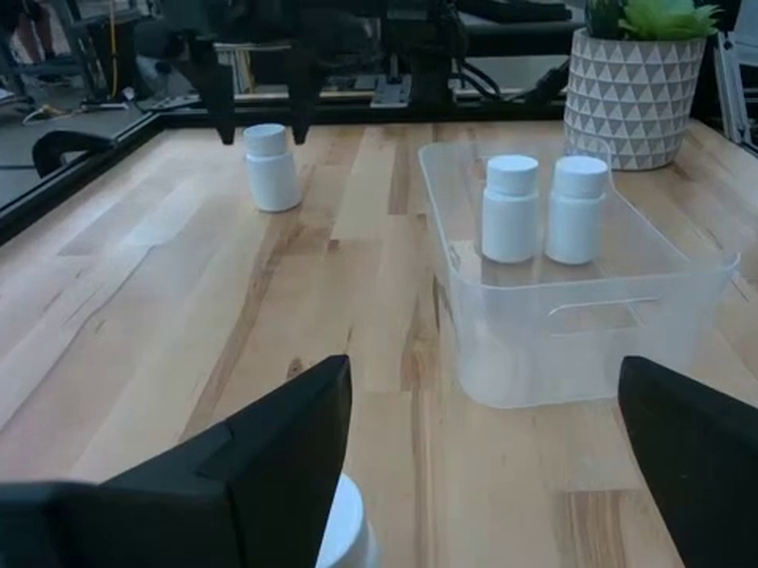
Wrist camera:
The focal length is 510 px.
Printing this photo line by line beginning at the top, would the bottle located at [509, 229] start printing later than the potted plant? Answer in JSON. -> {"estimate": "yes"}
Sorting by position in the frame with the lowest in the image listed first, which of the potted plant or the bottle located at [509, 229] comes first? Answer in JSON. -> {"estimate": "the bottle"}
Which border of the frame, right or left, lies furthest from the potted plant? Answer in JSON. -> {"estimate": "left"}
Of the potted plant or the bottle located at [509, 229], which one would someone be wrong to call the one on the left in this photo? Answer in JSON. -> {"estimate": "the potted plant"}
